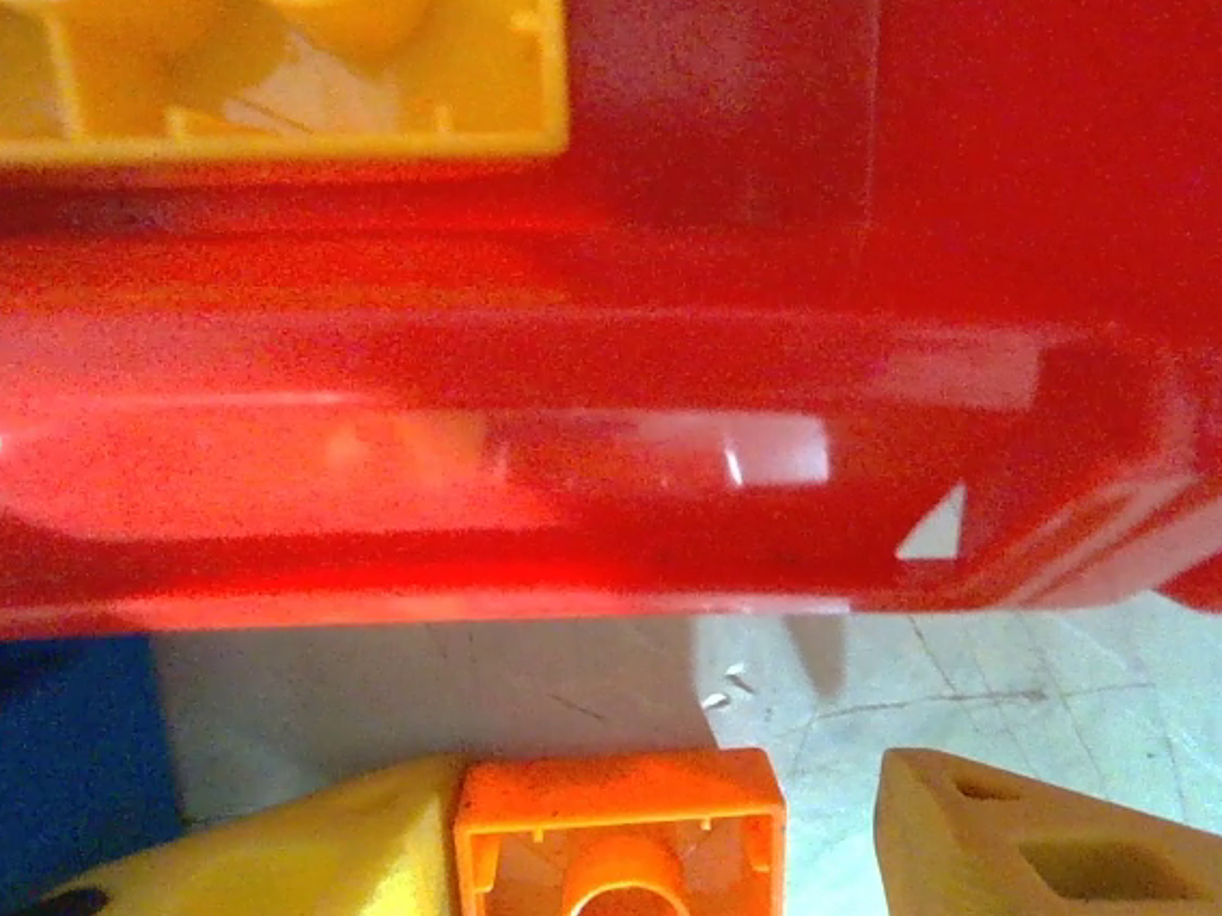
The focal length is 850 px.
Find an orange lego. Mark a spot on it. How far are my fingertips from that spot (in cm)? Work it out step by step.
Where the fingertips would meet: at (677, 798), depth ≈ 9.3 cm
Orange lego: at (615, 869), depth ≈ 8.2 cm
Ahead = object depth − fingertip depth = 8.2 − 9.3 = -1.1 cm
Right of the fingertips ≈ -0.6 cm
Down from the fingertips ≈ 0.3 cm
Straight-line distance = √(ahead² + right² + down²) = √((-1.1)² + (-0.6)² + 0.3²) = 1.3 cm
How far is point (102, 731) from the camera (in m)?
0.08
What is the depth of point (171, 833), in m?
0.09
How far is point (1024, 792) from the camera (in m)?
0.08
